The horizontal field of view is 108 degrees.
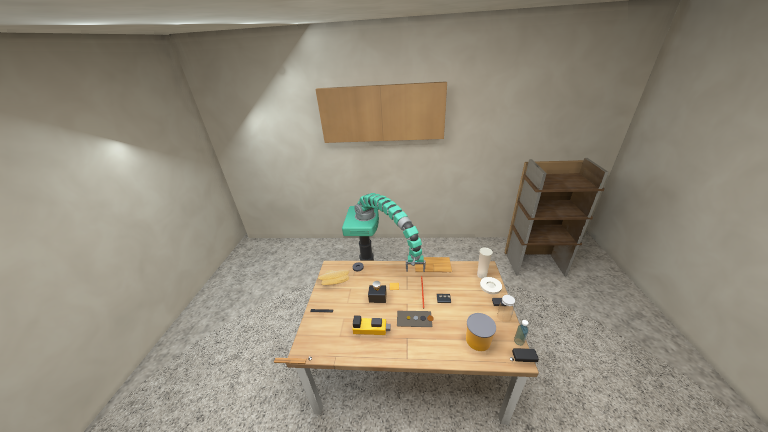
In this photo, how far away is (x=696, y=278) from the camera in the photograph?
2425 mm

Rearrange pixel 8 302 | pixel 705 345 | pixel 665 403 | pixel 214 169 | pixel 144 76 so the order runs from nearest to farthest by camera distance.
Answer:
pixel 8 302 → pixel 665 403 → pixel 705 345 → pixel 144 76 → pixel 214 169

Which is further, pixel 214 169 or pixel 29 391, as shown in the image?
pixel 214 169

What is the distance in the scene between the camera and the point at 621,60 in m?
2.71

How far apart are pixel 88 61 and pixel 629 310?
5.30m

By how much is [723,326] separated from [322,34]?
4284mm

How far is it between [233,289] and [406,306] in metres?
2.38

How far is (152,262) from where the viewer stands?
108.37 inches

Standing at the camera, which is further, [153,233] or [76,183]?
[153,233]

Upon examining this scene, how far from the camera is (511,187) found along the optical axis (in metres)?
3.50

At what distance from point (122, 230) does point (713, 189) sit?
5015mm

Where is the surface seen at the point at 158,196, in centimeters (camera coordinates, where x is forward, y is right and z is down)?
(282.6, -228.0, -19.7)

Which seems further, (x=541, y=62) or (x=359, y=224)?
(x=541, y=62)

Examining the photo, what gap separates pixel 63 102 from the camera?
80.85 inches

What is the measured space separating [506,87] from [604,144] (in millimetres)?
1339

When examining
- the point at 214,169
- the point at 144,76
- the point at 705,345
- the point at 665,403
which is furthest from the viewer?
the point at 214,169

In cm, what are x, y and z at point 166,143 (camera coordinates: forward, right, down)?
(292.6, -227.7, -75.9)

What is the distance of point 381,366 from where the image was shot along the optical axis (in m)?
1.67

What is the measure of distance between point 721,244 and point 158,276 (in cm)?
501.3

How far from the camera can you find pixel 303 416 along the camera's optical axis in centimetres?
216.4

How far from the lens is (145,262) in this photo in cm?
268.0

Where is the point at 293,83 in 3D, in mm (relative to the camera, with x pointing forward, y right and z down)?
(3022, -979, -1433)

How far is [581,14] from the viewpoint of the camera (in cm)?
254.1
